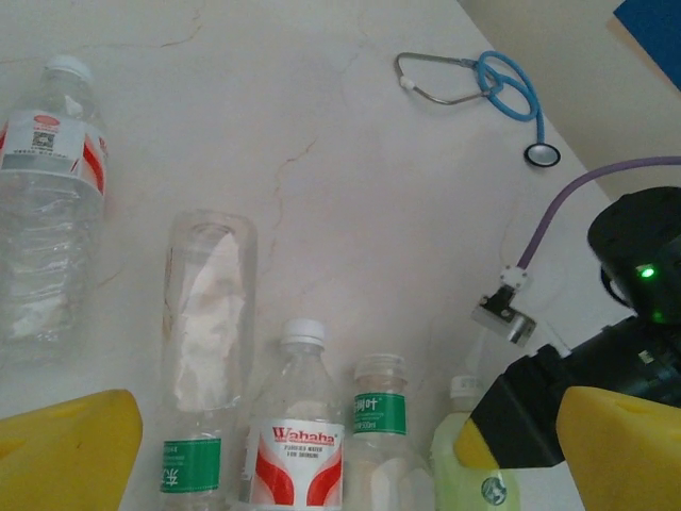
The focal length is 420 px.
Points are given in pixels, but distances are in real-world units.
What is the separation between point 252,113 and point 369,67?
0.613 ft

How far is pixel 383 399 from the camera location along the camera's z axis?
0.30 metres

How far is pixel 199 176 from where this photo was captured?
1.213 feet

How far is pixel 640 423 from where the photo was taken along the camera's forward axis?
0.07 meters

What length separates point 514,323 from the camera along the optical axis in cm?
30.8

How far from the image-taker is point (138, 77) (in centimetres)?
38.8

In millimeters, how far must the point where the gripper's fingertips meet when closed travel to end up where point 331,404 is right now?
195

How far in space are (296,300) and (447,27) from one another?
52.3 cm

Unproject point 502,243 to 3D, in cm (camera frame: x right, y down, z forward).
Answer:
(18.8, -1.4, 48.4)

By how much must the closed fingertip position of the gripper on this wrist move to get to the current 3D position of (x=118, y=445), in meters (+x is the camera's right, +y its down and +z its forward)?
(-0.048, 0.005, -0.007)

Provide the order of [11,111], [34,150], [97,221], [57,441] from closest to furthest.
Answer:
[57,441] → [34,150] → [97,221] → [11,111]

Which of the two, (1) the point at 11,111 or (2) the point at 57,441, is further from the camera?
(1) the point at 11,111

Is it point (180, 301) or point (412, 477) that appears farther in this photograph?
point (412, 477)

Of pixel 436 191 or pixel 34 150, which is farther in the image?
pixel 436 191

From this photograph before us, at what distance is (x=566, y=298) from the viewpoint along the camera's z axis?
0.49m

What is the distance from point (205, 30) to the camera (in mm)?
446

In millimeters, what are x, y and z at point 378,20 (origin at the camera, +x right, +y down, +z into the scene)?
(51, -324, 576)

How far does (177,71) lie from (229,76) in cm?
5.1

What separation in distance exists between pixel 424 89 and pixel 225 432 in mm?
475

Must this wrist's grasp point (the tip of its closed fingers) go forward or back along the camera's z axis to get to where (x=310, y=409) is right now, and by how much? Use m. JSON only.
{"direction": "forward", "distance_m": 0.172}

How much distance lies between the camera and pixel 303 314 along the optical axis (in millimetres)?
353

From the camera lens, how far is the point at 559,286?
491 millimetres

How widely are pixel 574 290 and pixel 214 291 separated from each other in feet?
1.40

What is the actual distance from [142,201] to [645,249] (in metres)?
0.35

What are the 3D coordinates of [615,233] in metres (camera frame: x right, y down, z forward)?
(0.159, -0.012, 0.241)

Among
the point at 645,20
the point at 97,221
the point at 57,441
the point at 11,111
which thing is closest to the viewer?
the point at 57,441

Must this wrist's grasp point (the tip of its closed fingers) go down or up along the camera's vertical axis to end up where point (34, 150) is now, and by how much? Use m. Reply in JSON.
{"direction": "up", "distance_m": 0.101}
